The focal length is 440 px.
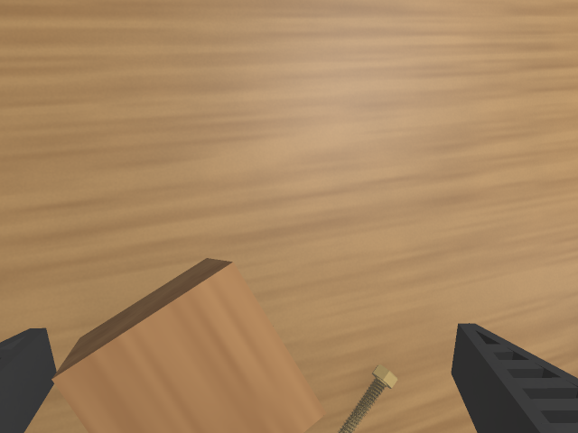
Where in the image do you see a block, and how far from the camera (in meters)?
(189,363), 0.096 meters

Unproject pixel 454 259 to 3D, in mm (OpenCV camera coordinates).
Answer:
(64, 17, 171)

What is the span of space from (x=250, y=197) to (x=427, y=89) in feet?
0.274

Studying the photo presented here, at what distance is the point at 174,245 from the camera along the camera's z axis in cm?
13.8

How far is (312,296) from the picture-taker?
0.151 m

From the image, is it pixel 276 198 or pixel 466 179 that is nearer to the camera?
pixel 276 198

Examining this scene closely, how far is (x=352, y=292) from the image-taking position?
15.6cm

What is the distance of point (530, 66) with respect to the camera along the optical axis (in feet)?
0.623

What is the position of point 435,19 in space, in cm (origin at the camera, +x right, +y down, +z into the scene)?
(5.8, -7.9, 17.6)

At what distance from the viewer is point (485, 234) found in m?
0.176

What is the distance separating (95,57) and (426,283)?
0.137 metres

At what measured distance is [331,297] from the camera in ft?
0.503

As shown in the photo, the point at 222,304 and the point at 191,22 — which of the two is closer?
the point at 222,304

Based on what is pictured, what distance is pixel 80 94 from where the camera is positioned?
13.2 centimetres

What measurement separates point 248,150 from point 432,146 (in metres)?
0.073

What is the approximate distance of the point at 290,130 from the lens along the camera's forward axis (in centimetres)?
15.3

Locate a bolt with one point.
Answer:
(369, 397)

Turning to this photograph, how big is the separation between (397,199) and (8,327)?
0.131 meters

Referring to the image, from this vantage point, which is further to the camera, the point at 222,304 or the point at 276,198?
the point at 276,198
